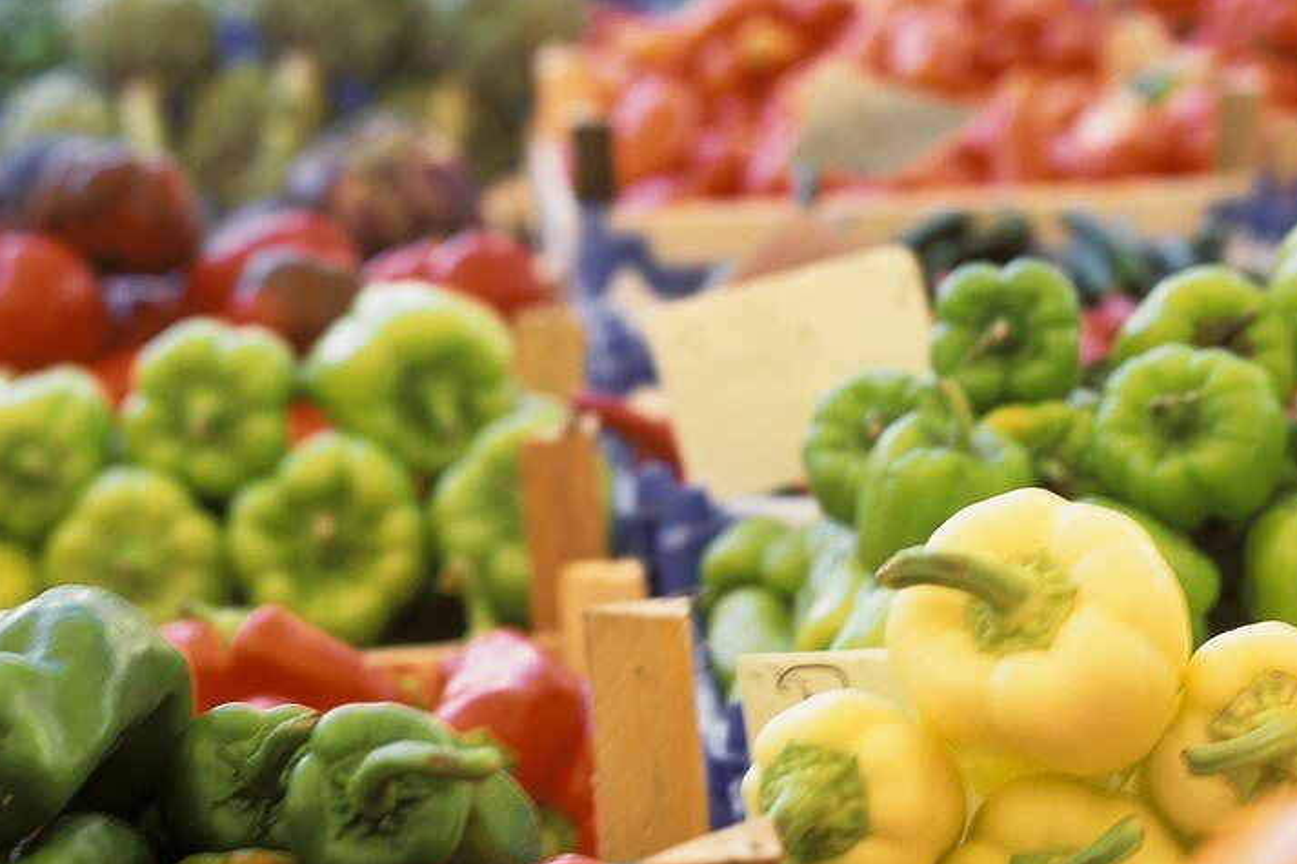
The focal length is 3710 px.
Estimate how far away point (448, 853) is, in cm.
118.5
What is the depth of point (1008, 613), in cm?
117.5
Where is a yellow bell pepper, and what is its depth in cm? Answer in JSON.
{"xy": [1039, 632], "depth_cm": 116.4}
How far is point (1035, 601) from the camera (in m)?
1.171
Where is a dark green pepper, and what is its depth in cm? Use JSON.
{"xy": [22, 730], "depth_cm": 114.3}
